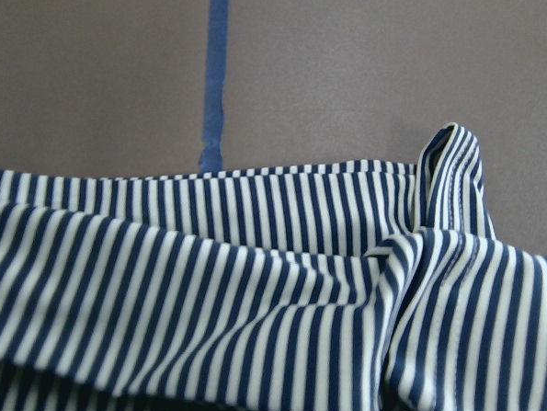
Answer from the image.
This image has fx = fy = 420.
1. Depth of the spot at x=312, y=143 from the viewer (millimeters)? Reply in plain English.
206 mm from the camera.
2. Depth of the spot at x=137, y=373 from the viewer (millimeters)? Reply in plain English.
148 mm from the camera.
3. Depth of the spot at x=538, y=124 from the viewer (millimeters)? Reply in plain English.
233 mm from the camera.
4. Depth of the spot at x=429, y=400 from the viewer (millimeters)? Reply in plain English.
146 mm from the camera.
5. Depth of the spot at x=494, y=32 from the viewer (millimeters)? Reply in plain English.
250 mm from the camera.
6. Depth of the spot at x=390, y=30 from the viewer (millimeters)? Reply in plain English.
238 mm from the camera.
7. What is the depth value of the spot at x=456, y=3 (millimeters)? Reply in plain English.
Roughly 253 mm from the viewpoint.
